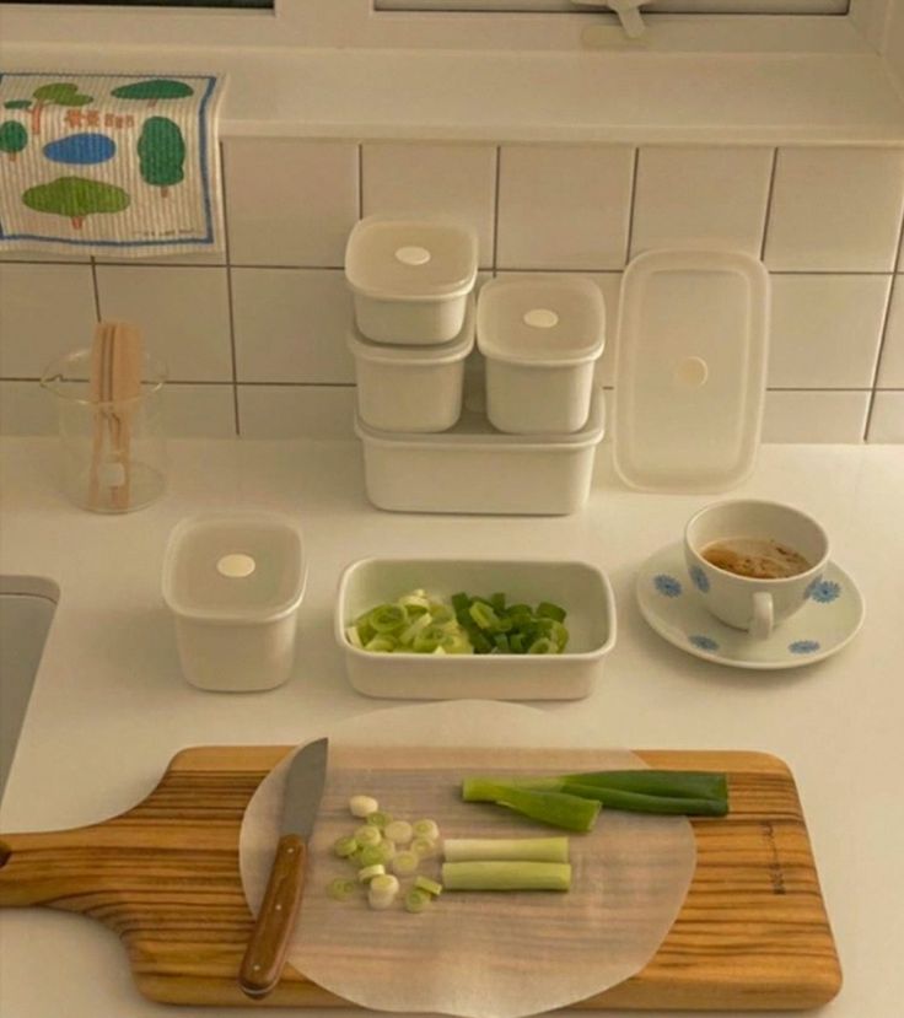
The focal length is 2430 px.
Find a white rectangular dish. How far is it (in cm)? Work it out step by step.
Position in the image: (482, 667)
Edge pixels: (334, 625), (614, 633)
Apparent span = √((614 - 334)² + (633 - 625)²) = 280 px
Physical span ≈ 18.7 cm
Distance = focal length · physical span / apparent span = 2430 · 18.7 / 280 = 162.3 cm
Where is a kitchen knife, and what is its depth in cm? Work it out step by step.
Position in the image: (285, 872)
Edge pixels: (256, 997), (317, 739)
Apparent span = √((317 - 256)² + (997 - 739)²) = 265 px
Physical span ≈ 15.7 cm
Distance = focal length · physical span / apparent span = 2430 · 15.7 / 265 = 144.0 cm
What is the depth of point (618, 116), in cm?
174.4
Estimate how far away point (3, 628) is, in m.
1.75
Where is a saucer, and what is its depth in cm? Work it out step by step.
Position in the image: (737, 645)
Edge pixels: (639, 603), (857, 630)
Apparent span = √((857 - 639)² + (630 - 603)²) = 220 px
Physical span ≈ 14.9 cm
Distance = focal length · physical span / apparent span = 2430 · 14.9 / 220 = 164.6 cm
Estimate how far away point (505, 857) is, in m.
1.46
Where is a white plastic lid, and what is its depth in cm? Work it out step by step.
Position in the image: (488, 435)
Edge pixels: (360, 437), (603, 427)
Apparent span = √((603 - 360)² + (437 - 427)²) = 243 px
Physical span ≈ 17.2 cm
Distance = focal length · physical span / apparent span = 2430 · 17.2 / 243 = 172.0 cm
